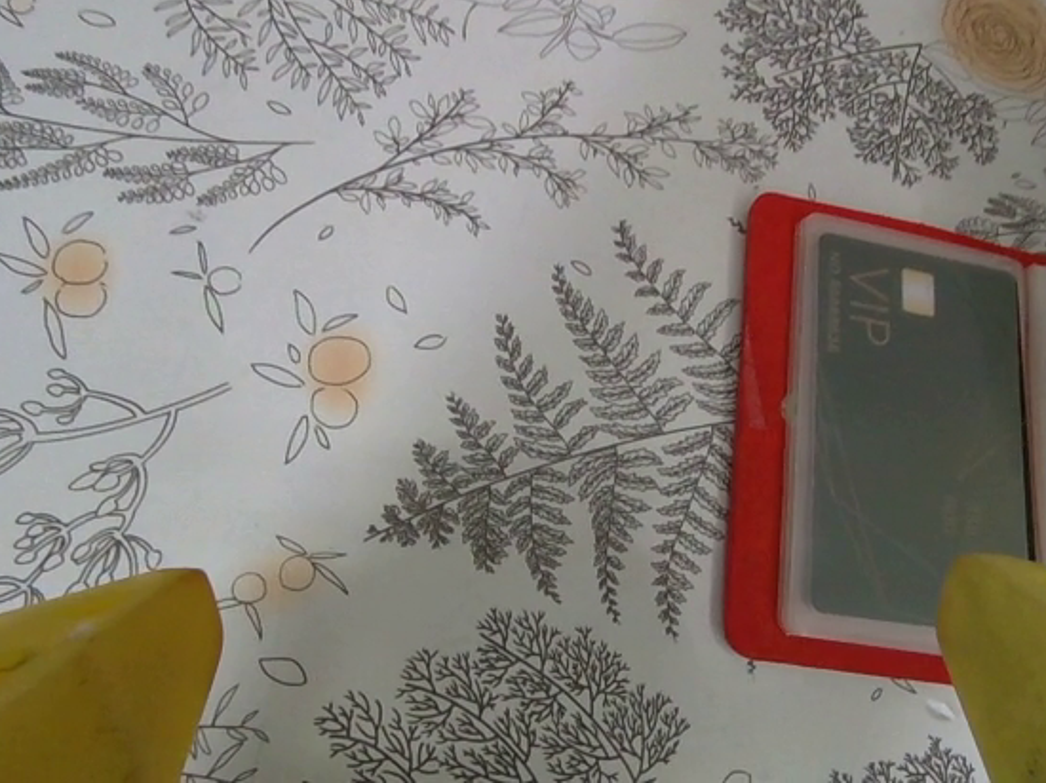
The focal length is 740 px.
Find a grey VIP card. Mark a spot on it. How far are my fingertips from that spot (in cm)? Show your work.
Where the fingertips would meet: pixel (577, 599), depth ~ 9.4 cm
Grey VIP card: pixel (919, 460), depth ~ 16.4 cm
Forward = object depth - fingertip depth = 16.4 - 9.4 = 7.0 cm
Right of the fingertips ~ 7.7 cm
Down from the fingertips ~ -0.5 cm
Distance = sqrt(forward**2 + right**2 + down**2) = sqrt(7.0**2 + 7.7**2 + (-0.5)**2) = 10.4 cm
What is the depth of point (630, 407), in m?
0.17
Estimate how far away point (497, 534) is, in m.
0.15
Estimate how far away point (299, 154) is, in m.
0.17
